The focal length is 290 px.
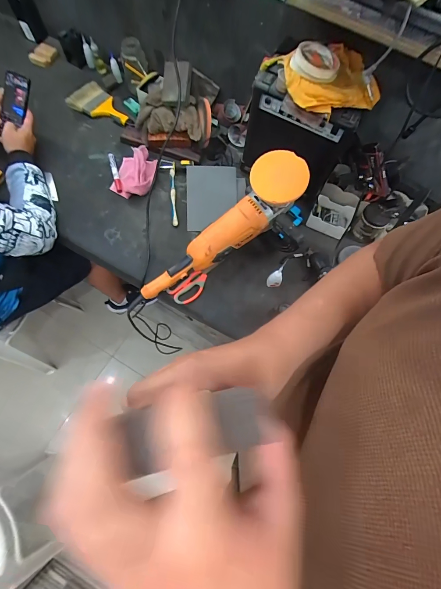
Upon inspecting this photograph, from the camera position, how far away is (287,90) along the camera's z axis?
60.7cm

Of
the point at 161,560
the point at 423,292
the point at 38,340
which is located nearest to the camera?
the point at 161,560

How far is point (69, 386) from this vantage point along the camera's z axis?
4.467 feet

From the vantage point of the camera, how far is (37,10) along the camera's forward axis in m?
1.02

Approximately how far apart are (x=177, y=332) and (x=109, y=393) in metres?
0.42

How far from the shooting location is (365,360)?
24.5 cm

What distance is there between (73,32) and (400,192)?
1.14m

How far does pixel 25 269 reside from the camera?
0.91 meters

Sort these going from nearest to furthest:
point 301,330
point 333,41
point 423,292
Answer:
point 423,292, point 301,330, point 333,41

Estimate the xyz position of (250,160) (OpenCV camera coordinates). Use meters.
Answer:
(0.088, -0.391, 0.863)

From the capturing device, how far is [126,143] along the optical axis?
0.90m

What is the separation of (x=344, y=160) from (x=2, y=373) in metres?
1.57

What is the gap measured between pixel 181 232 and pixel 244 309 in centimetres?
27.1

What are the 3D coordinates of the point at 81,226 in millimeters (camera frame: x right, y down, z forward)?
(-372, -181, 790)

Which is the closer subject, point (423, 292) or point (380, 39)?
point (423, 292)

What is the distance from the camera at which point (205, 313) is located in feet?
2.34

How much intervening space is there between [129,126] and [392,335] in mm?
959

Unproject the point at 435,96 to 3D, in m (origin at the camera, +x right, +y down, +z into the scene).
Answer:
(0.352, -0.323, 0.482)

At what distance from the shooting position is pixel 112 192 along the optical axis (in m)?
0.83

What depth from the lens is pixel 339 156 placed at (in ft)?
2.50

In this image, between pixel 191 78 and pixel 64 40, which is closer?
pixel 191 78

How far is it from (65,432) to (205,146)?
4.327 feet
